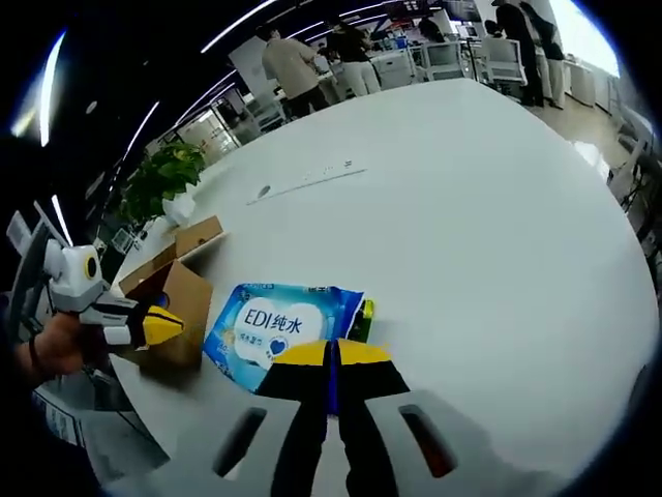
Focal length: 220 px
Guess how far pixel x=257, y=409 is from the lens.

Maybe 52 mm.

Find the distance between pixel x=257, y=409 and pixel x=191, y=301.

approx 302 mm

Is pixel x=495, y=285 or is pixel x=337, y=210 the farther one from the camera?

Looks like pixel x=337, y=210.

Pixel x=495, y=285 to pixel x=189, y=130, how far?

Close to 6547 mm.

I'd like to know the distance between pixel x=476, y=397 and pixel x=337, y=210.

Looks like 296 mm.

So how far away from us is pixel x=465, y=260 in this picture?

Its depth is about 196 mm.

